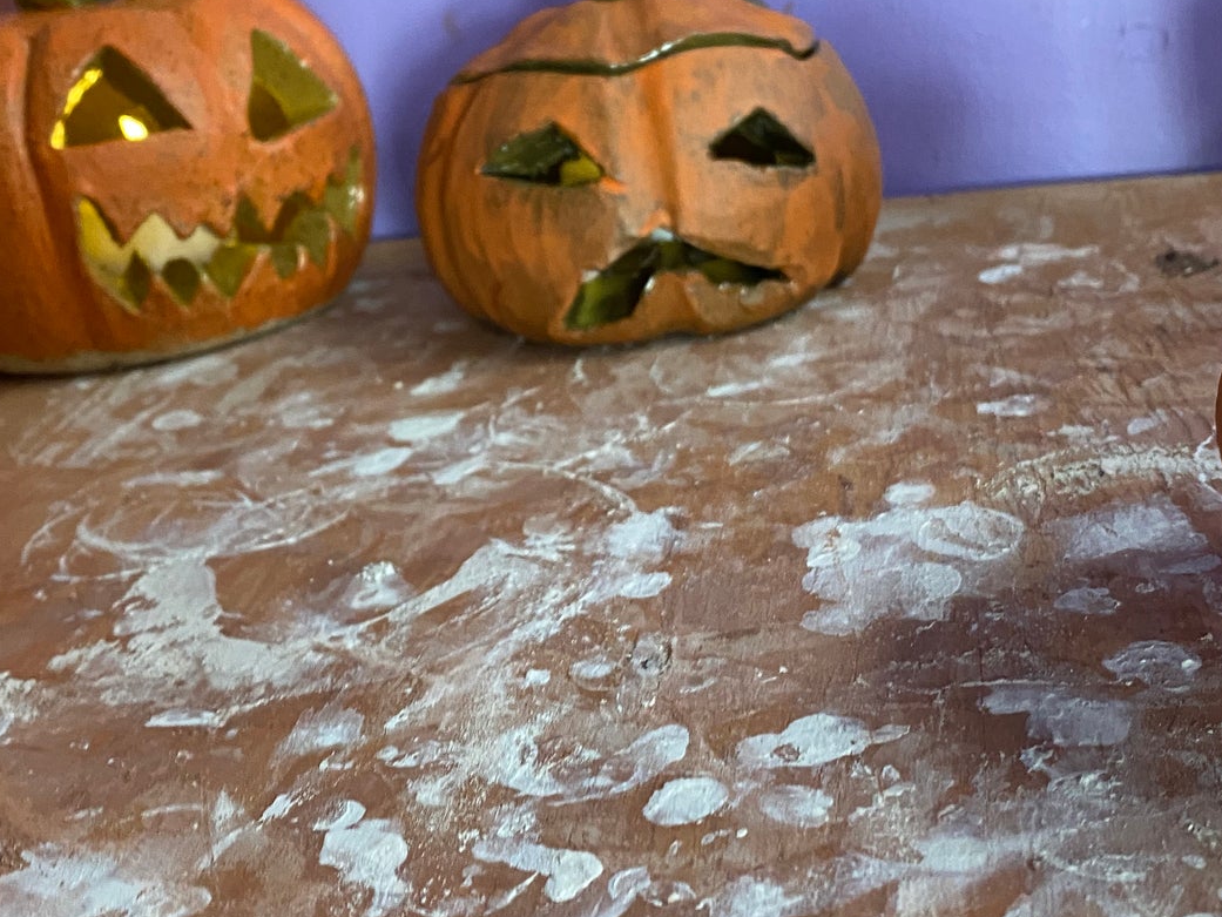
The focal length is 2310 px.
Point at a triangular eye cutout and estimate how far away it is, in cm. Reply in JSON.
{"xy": [114, 106], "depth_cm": 57.8}
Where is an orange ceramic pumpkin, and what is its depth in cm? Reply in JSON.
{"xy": [113, 137], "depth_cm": 57.6}
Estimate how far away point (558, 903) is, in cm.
35.8
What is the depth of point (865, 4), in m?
0.63
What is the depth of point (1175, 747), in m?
0.37
